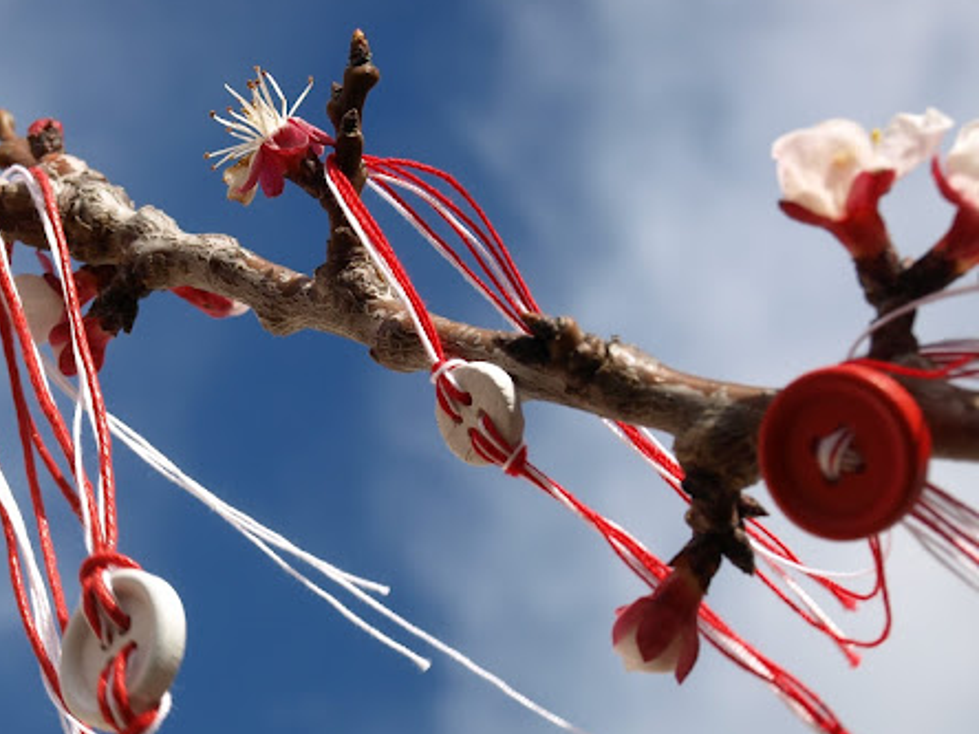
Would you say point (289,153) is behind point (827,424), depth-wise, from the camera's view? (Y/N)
Y
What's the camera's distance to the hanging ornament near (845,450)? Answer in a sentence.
The distance between the camera and the hanging ornament near (845,450) comes out to 22.8 cm.
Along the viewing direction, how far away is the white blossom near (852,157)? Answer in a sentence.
The range from the camera to the white blossom near (852,157) is 24.4 cm.
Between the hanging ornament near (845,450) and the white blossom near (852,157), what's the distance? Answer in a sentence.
Taking depth into account, the hanging ornament near (845,450) and the white blossom near (852,157) are 4.0 cm apart.
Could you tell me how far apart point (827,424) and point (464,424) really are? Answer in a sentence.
Point (827,424) and point (464,424) are 6.2 cm apart.
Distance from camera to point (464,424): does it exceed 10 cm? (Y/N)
Y
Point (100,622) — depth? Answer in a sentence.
From the lens, point (100,622) is about 24.9 cm away.
